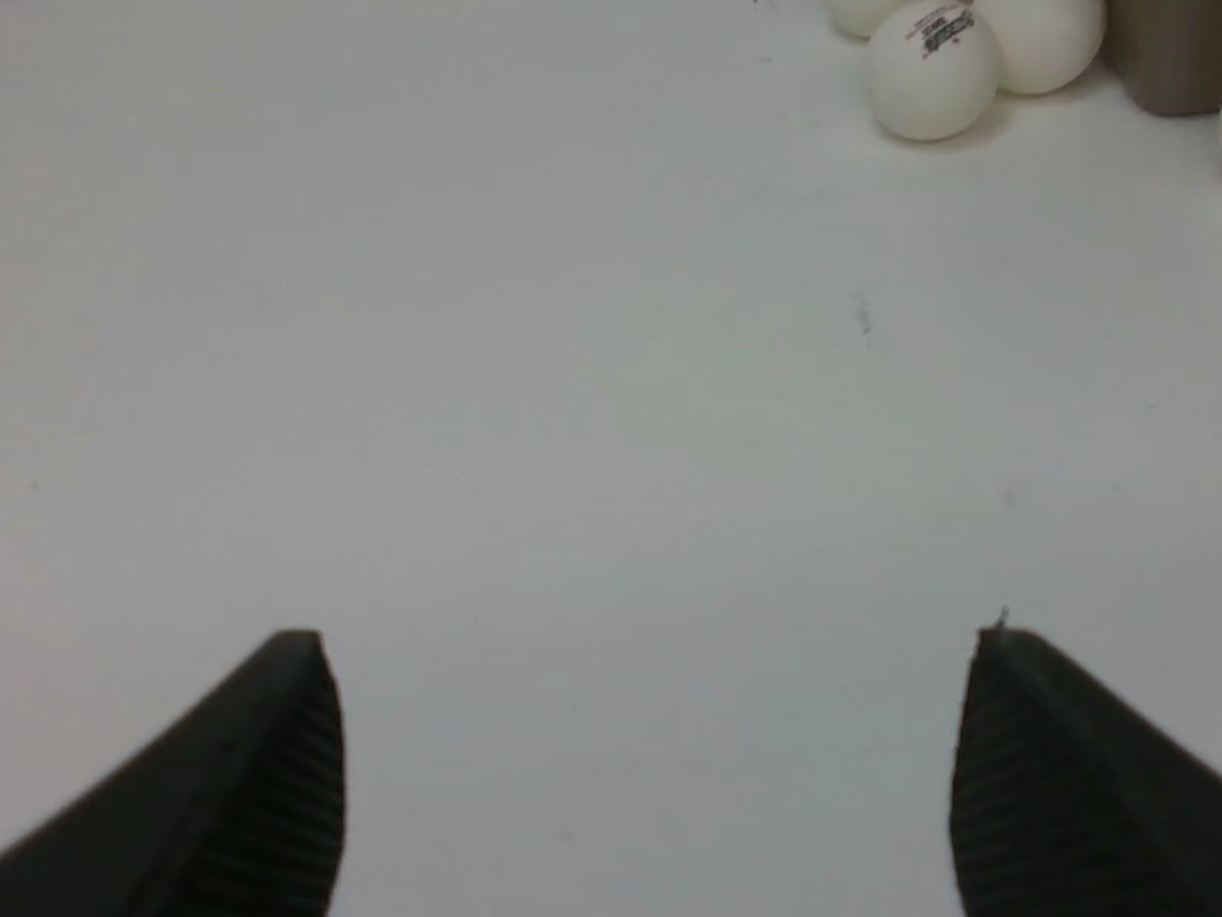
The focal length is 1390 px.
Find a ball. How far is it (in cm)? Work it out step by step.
Location: (933, 53)
Edge pixels: (867, 70), (998, 70)
Span in pixels = 998 − 867 = 131 px
Real span ≈ 3.7 cm
Distance from the camera = focal length × real span / span in pixels = 1390 × 3.7 / 131 = 39.3 cm
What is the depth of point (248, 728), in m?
0.10
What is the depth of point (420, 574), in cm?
31.2
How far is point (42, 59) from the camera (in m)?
0.51
